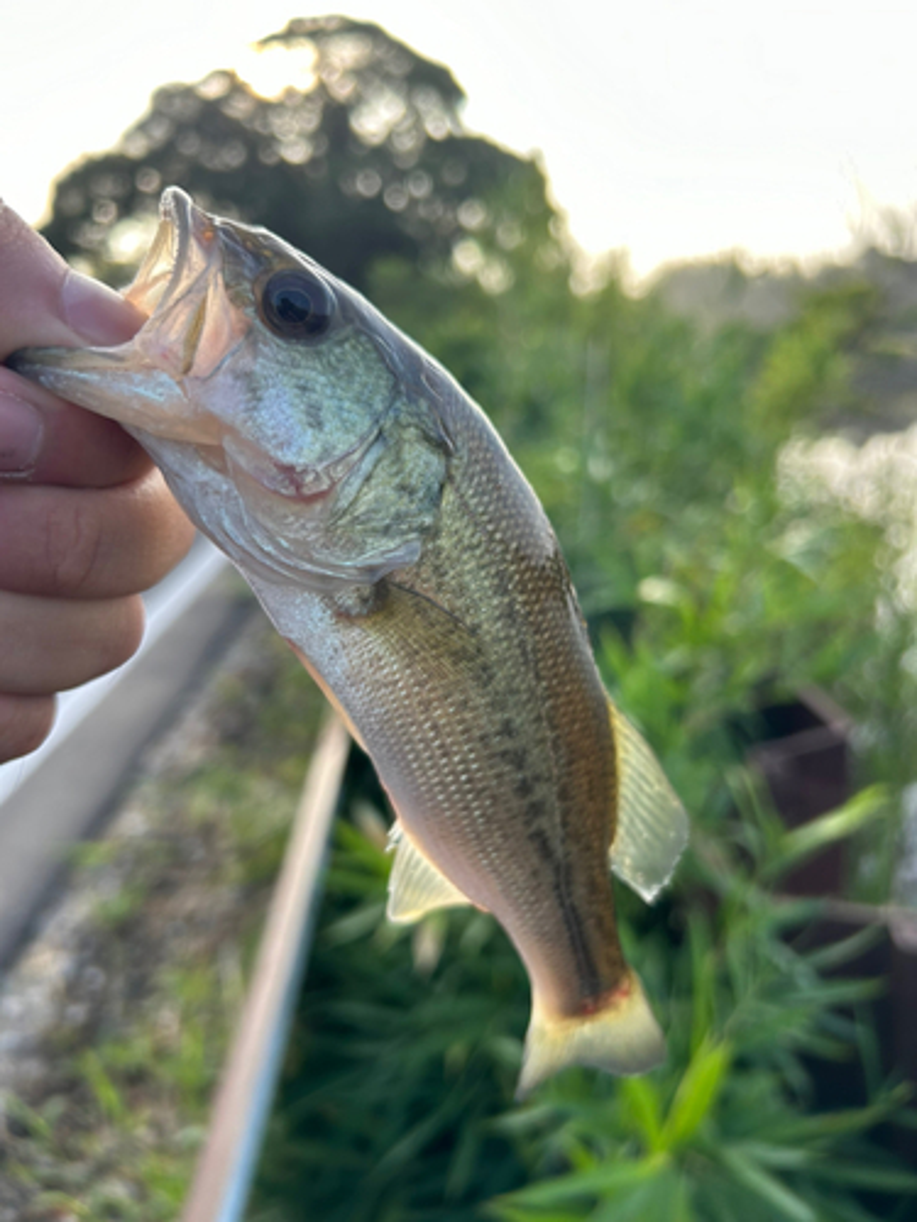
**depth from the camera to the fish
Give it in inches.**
7.3in

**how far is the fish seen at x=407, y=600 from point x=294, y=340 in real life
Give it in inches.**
1.8in

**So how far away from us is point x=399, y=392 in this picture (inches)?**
7.4in

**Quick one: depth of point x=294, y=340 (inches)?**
7.3in

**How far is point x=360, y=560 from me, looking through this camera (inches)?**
7.3in

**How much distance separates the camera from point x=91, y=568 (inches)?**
7.2in

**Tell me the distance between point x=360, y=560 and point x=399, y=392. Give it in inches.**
1.1in

